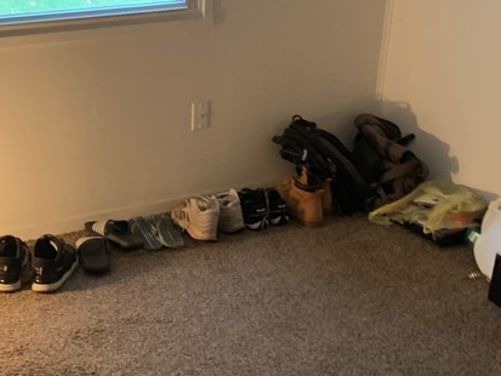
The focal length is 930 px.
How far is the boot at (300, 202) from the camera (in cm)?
371.6
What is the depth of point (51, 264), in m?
3.105
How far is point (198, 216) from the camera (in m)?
3.468
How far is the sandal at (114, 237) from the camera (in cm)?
347.2
